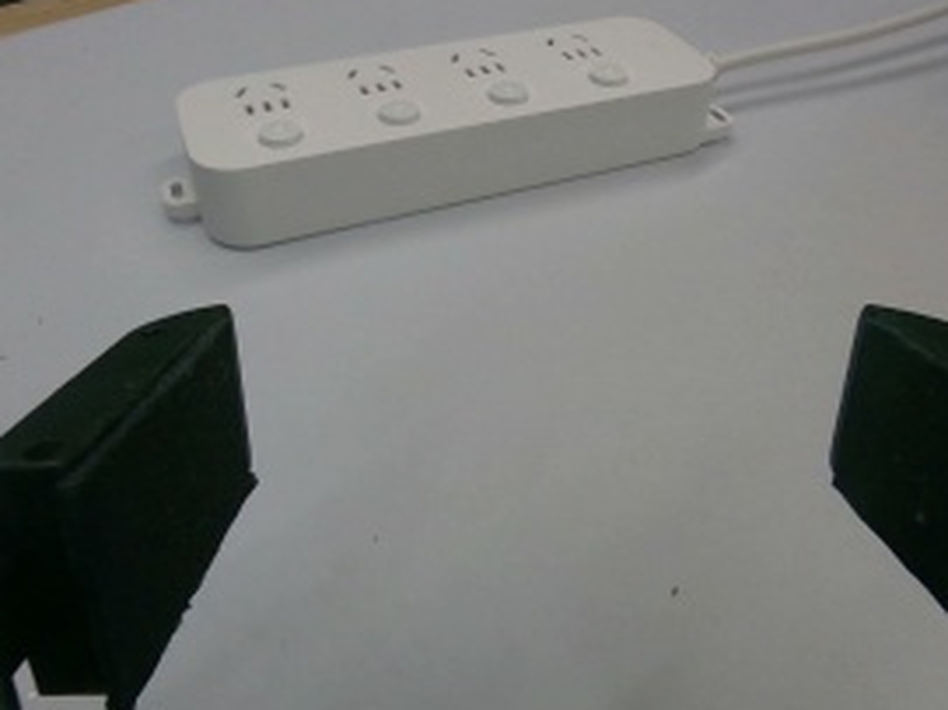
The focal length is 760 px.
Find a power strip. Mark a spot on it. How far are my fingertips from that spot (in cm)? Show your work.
Where the fingertips would meet: pixel (558, 425), depth ≈ 11.2 cm
Power strip: pixel (449, 127), depth ≈ 26.3 cm
Forward = object depth - fingertip depth = 26.3 - 11.2 = 15.1 cm
Right of the fingertips ≈ -2.3 cm
Down from the fingertips ≈ -9.4 cm
Straight-line distance = sqrt(forward^2 + right^2 + down^2) = sqrt(15.1^2 + (-2.3)^2 + (-9.4)^2) = 17.9 cm
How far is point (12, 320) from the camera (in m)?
0.237
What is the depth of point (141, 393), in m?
0.079
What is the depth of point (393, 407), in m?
0.212
